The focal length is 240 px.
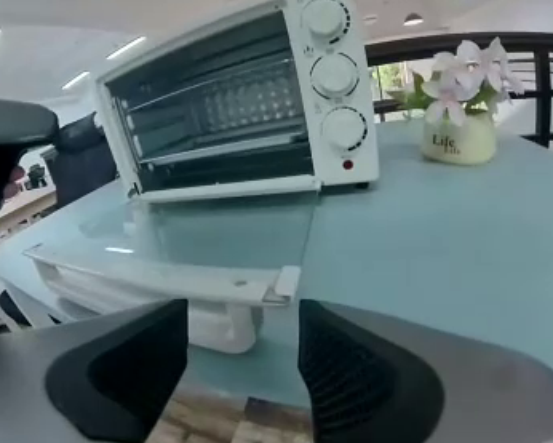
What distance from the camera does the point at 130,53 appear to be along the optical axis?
260 millimetres

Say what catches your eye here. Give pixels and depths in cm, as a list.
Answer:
- handle [226, 330]: 14.4 cm

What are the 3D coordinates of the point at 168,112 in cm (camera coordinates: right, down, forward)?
(-23.6, -23.7, 46.0)

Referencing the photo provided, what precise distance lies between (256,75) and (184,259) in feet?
1.388

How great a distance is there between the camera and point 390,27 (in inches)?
166.81

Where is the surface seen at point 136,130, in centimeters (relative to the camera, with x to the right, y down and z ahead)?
(-25.8, -16.5, 37.8)

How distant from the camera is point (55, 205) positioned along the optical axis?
1044 mm

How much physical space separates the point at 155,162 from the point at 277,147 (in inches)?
8.78

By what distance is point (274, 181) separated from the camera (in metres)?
0.331

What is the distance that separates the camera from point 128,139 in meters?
0.363

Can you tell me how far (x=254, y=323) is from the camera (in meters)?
0.141

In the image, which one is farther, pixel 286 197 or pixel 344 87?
pixel 286 197

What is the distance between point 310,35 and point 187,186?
0.310 m

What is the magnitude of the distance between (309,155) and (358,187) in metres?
0.085

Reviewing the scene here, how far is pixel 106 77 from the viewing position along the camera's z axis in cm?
28.8

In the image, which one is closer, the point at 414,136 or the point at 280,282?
the point at 280,282

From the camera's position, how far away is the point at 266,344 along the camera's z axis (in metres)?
0.160

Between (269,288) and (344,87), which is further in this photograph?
(344,87)
